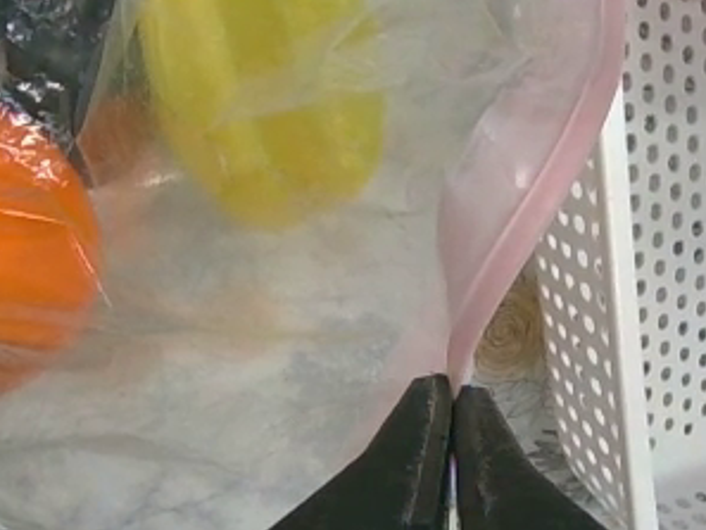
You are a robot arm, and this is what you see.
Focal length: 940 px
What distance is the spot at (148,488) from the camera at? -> 12.4 inches
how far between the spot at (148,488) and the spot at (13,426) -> 1.9 inches
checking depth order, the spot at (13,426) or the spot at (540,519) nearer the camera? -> the spot at (540,519)
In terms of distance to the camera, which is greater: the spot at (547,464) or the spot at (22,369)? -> the spot at (547,464)
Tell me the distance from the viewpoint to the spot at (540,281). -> 13.5 inches
